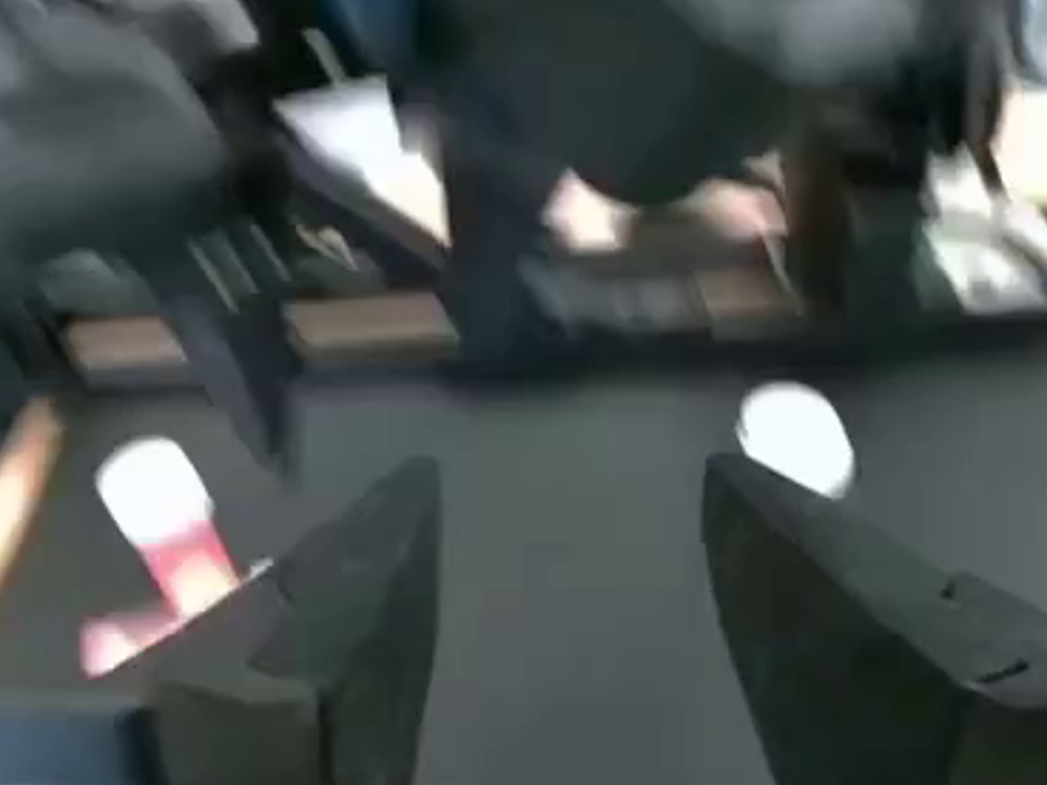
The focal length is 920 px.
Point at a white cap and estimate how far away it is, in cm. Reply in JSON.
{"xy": [152, 487], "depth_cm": 27.5}
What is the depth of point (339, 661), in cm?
6.1
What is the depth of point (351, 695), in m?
0.063
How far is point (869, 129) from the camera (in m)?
0.317
